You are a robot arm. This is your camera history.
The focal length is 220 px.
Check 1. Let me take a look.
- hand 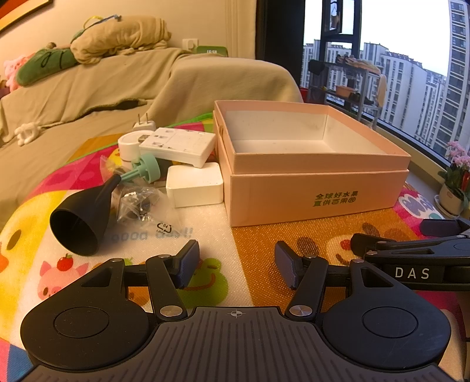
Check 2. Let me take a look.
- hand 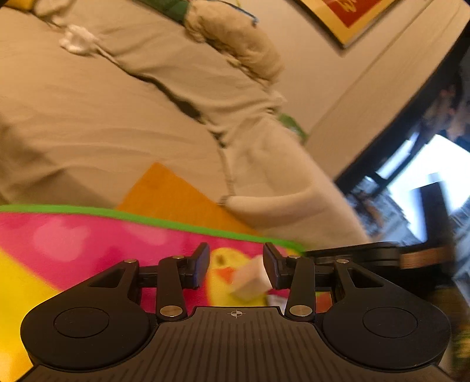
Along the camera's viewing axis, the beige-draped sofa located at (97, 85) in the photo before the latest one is 30.4 inches out.
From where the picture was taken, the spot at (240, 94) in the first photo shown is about 16.6 inches away.
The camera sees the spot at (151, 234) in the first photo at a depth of 6.9 inches.
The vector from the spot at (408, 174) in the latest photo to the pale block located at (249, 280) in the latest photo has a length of 113.9 inches.
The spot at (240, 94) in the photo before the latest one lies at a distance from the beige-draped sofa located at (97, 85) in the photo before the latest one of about 31.3 inches.
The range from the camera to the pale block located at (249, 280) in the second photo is 7.2 inches.
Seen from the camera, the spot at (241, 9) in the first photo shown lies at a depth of 24.0 inches.
